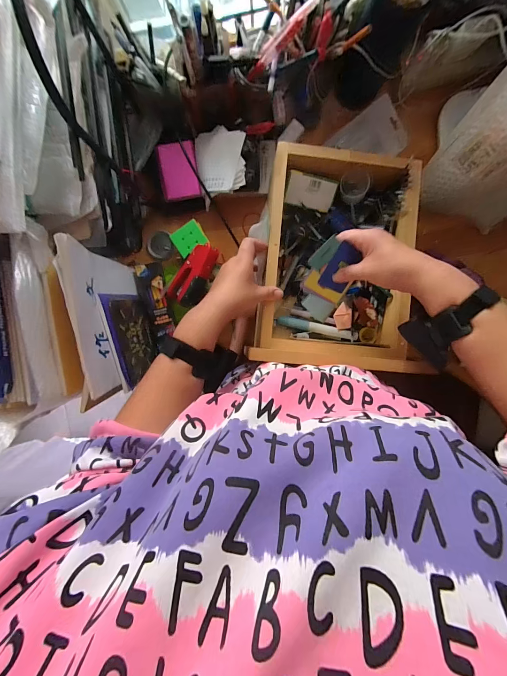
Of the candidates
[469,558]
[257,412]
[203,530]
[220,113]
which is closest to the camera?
[469,558]

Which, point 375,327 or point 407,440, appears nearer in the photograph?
point 407,440

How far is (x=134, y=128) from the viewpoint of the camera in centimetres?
53.0

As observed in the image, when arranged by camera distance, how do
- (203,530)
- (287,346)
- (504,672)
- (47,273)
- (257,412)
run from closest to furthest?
(504,672), (203,530), (257,412), (47,273), (287,346)

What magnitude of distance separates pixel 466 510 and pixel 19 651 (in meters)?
0.236

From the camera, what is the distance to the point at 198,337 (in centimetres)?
36.7

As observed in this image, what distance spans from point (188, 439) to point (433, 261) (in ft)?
1.085

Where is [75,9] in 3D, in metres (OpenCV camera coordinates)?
(-0.209, -0.386, 0.346)

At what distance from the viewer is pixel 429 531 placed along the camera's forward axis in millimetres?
148

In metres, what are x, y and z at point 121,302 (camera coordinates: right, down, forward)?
(-0.211, -0.057, 0.470)

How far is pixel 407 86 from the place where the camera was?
511mm

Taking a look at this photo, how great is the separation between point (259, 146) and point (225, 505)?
578 millimetres

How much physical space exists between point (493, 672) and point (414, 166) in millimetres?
553

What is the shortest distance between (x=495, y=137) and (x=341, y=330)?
34.5cm

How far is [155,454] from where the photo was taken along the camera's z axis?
24.7 cm

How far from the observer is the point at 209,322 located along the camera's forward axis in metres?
0.375

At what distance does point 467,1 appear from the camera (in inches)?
17.16

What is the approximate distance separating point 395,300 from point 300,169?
263 mm

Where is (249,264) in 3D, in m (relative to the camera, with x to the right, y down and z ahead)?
(-0.005, -0.104, 0.413)

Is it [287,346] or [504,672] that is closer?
[504,672]

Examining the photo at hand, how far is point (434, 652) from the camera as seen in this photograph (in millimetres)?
122

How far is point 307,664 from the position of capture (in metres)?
0.124

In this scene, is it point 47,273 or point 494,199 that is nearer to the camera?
point 47,273
